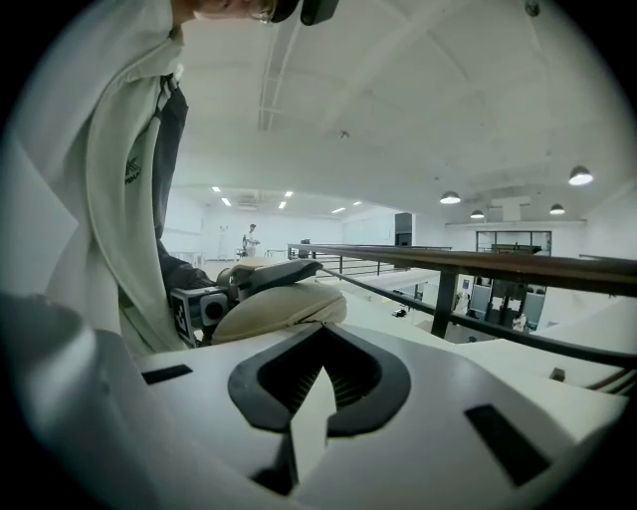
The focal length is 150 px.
From the lens, the spot at pixel 299,239 is about 21 feet away.
Of the spot at pixel 219,258 and the spot at pixel 346,242, the more distant from the viewpoint is the spot at pixel 346,242.
The distance from the spot at pixel 346,242 to the spot at pixel 219,258 is 18 feet.
